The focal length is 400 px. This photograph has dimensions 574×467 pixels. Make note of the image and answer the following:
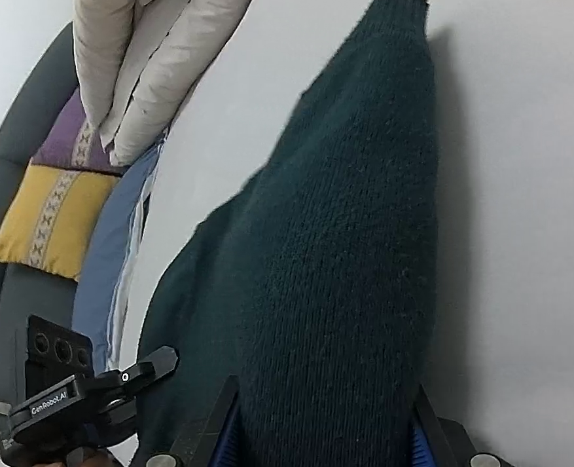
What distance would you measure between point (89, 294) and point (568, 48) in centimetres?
125.7

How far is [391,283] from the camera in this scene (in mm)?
98

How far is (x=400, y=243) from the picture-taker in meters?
0.10

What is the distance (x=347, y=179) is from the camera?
109 mm

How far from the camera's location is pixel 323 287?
99 mm

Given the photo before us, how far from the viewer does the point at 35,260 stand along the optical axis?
1265mm

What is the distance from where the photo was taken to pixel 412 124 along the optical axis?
0.12 meters

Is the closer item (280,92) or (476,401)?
(476,401)

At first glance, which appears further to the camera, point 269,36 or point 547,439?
point 269,36

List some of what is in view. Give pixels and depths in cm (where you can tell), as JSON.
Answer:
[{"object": "dark green knitted garment", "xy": [339, 282], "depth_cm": 9.9}, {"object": "cream duvet", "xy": [176, 7]}]

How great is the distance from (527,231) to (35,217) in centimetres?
156.8

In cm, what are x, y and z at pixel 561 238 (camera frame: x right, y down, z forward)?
(6.9, -0.1, 8.6)

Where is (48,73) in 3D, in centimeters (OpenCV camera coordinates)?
(-109.5, -76.8, 152.6)

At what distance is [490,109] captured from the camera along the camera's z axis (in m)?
0.12

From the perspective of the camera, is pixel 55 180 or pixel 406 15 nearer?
pixel 406 15

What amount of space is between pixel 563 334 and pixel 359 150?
0.07 metres

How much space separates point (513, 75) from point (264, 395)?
0.13m

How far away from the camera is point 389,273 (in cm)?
9.9
